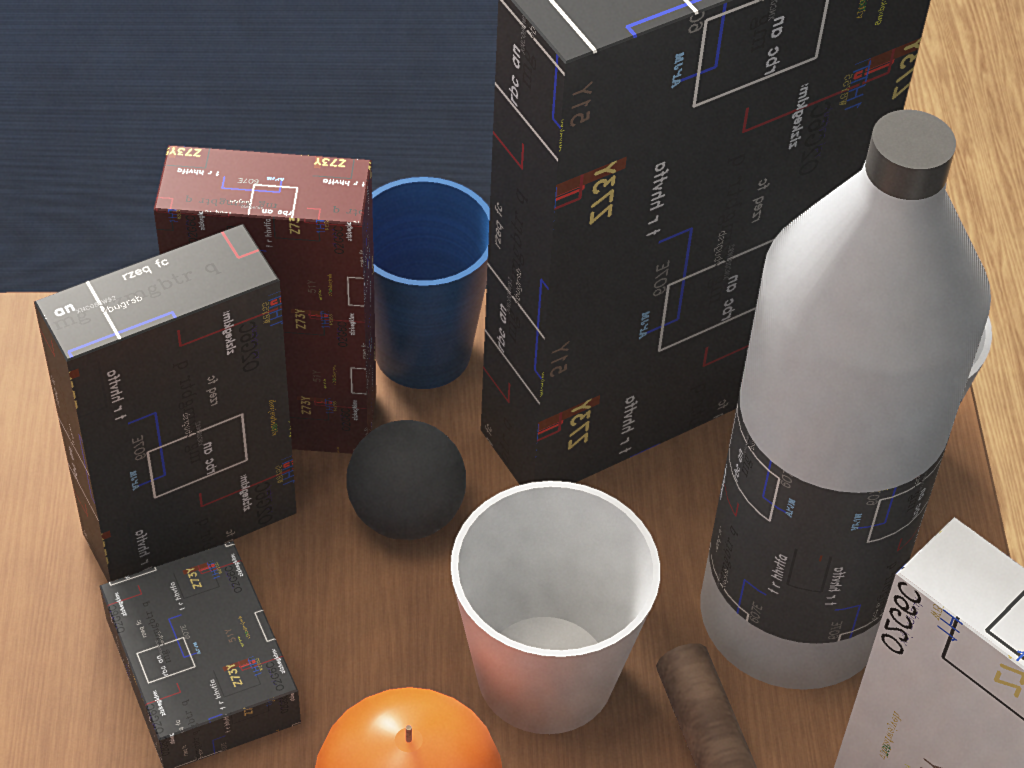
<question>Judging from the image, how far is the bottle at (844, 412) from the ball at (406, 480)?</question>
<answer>9.5 inches or so.</answer>
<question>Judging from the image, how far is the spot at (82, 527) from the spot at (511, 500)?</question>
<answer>8.5 inches or so.</answer>
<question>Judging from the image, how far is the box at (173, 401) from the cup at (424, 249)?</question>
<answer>7.9 inches or so.</answer>
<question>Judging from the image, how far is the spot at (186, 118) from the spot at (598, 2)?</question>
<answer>26.5 inches or so.</answer>
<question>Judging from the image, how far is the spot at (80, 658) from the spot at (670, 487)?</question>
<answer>11.6 inches or so.</answer>
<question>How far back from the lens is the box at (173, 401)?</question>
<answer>The camera is 36.4 inches from the box at (173, 401).</answer>
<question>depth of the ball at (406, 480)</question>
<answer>I'd say 38.8 inches.</answer>
